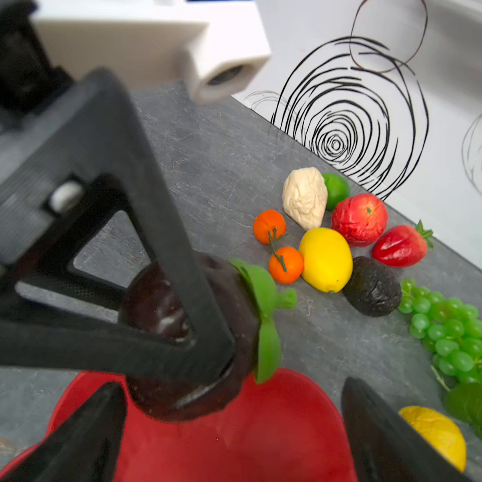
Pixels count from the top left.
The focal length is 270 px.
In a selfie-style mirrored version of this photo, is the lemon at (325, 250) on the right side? no
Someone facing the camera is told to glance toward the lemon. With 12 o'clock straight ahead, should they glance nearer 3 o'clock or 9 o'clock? 9 o'clock
